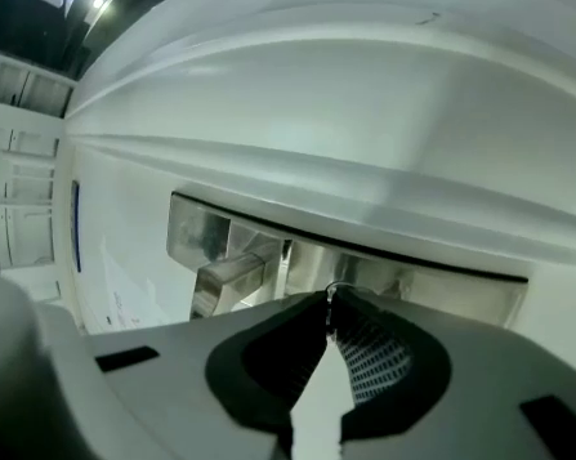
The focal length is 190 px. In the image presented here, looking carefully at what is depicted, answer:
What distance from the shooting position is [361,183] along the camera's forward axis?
0.299ft

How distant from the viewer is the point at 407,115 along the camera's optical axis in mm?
66

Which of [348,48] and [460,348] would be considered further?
[348,48]

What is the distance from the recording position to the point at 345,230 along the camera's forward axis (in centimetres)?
12.6

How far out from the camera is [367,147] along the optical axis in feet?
0.269

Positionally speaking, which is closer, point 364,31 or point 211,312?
point 364,31

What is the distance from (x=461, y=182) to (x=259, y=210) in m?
0.138

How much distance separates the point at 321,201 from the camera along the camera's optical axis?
106 mm

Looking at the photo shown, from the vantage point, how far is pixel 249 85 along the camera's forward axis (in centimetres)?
9.8

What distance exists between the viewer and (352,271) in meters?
0.124

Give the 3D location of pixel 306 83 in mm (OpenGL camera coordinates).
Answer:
(6, 75, -83)

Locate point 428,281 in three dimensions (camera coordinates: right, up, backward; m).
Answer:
(0.087, -0.036, -0.103)

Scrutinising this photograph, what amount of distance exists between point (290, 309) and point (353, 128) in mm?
90

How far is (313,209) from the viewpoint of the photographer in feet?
0.361

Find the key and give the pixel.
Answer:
(329, 291)

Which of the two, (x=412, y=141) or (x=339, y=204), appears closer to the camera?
(x=412, y=141)

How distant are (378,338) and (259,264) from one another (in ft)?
0.310

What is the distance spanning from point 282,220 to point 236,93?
93 mm
